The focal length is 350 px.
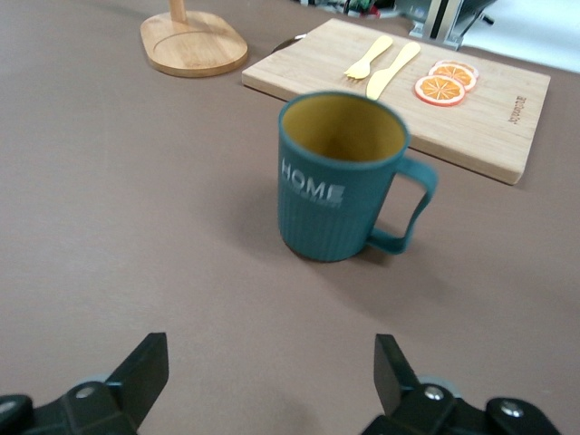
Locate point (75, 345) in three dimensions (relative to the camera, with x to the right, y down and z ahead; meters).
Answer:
(-0.135, 0.077, 0.216)

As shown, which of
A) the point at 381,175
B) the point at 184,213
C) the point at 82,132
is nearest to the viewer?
the point at 381,175

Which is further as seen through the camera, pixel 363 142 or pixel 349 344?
pixel 363 142

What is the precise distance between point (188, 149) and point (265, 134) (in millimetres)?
80

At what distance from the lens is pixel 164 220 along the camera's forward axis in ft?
0.94

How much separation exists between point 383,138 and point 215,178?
15.9 centimetres

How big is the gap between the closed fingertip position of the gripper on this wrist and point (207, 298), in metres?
0.09

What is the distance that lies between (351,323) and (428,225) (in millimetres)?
116

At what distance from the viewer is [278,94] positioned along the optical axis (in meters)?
0.42

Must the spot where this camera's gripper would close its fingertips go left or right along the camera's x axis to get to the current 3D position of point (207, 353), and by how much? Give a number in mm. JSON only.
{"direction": "left", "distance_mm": 42}

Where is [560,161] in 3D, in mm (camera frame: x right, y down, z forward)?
(277, -62, 361)

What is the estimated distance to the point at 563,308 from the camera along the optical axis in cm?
24.6

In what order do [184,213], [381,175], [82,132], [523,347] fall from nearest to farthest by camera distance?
[381,175]
[523,347]
[184,213]
[82,132]

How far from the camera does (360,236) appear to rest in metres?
0.25

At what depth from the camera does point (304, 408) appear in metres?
0.20

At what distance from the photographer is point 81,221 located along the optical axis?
282 mm

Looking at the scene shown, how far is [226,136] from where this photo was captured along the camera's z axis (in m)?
0.37

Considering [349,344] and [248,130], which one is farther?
[248,130]

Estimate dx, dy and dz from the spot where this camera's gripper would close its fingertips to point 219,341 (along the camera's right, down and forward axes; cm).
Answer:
(-3.6, 1.4, 5.8)

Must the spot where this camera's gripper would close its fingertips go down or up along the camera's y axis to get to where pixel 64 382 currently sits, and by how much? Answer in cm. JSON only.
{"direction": "down", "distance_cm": 3.1}

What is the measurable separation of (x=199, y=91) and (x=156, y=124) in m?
0.08

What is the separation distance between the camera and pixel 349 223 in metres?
0.23

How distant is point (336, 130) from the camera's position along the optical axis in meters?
0.26

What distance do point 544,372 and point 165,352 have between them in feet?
0.73

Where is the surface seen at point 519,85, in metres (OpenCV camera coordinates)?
(0.286, -0.171, 0.438)

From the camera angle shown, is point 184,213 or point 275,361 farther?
point 184,213

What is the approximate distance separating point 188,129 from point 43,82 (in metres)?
0.21
